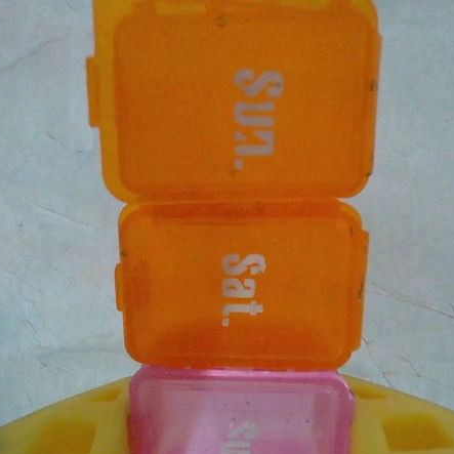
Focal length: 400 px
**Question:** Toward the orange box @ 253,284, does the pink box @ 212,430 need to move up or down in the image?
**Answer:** up

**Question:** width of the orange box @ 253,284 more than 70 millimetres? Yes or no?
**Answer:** No

